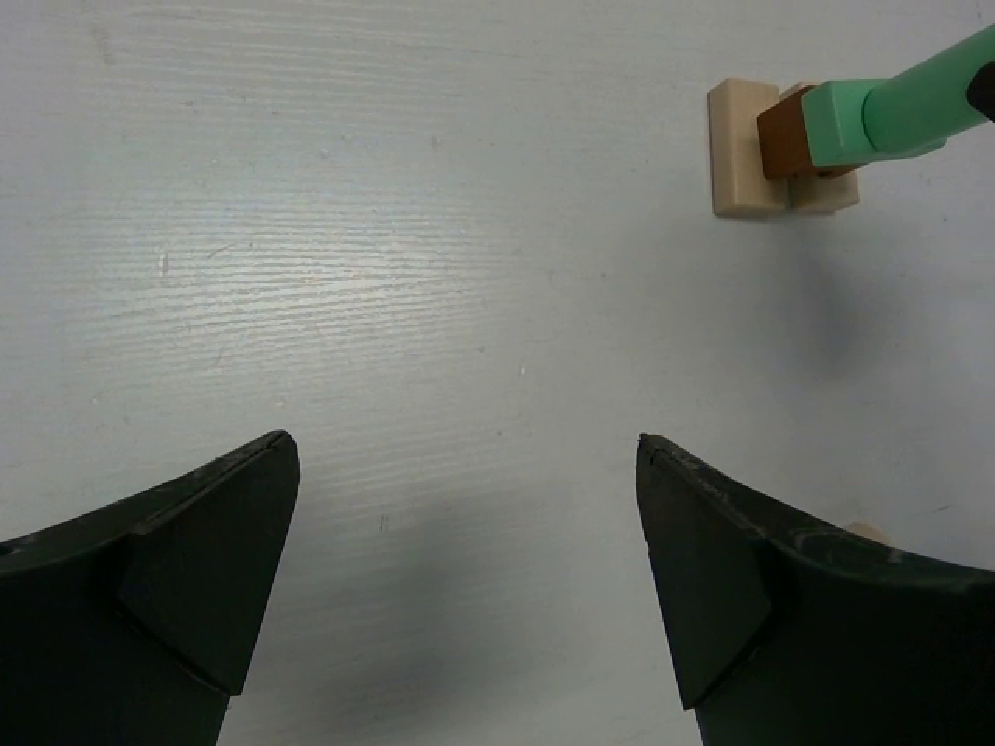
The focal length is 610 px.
<question>From the tips of the fingers, how far forward along the approach axis is the dark brown block near 787,137 (millimetres)?</question>
<answer>167 millimetres</answer>
<question>Is it a move to the right to line the TCP up with the flat green square block near 840,128? (yes/no)</question>
<answer>yes</answer>
<question>How far apart sideways are the gripper tips and the dark brown block near 787,137, and in what direction (millimetres)?</question>
<answer>135 millimetres right</answer>
<question>How far does the hand have to reach forward to get level with the flat green square block near 840,128 (millimetres)?</question>
<answer>144 millimetres</answer>
